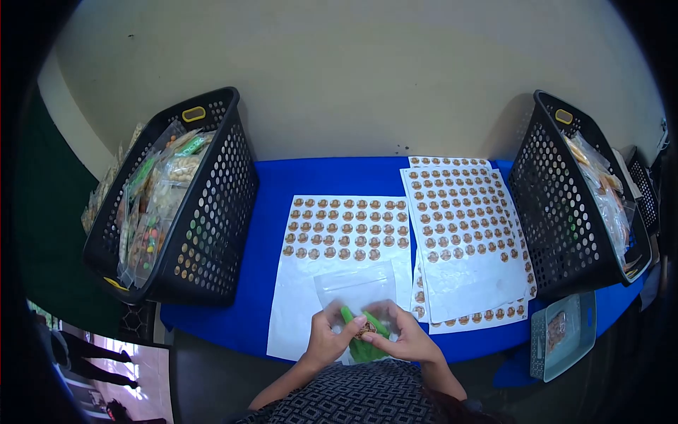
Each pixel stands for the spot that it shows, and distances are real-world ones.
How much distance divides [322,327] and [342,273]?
82mm

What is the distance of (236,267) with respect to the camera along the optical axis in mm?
510

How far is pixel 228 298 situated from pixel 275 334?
0.152m

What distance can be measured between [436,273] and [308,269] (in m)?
0.331

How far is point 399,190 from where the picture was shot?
64.4 cm

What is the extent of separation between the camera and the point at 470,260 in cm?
50.3

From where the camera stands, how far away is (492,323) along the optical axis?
0.408 meters

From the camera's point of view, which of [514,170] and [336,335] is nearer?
[336,335]

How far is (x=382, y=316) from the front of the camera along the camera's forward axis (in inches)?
10.19

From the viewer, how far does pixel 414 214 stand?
593 mm

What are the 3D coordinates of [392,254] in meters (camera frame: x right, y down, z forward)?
(0.123, 0.127, 0.543)

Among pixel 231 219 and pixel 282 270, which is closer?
pixel 231 219

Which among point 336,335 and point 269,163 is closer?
point 336,335

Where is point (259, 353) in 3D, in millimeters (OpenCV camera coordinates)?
(-212, 371, 419)

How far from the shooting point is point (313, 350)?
24.3 cm

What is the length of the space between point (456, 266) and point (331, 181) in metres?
0.457

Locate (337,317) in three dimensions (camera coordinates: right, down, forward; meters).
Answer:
(-0.009, 0.146, 0.257)

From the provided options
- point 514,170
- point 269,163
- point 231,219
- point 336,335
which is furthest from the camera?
point 269,163

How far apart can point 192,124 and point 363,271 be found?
681mm

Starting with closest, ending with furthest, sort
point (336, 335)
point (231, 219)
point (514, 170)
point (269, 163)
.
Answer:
1. point (336, 335)
2. point (231, 219)
3. point (514, 170)
4. point (269, 163)

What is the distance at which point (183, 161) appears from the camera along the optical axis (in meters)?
0.396

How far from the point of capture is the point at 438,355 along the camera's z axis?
22.9 centimetres

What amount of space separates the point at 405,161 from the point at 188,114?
743mm
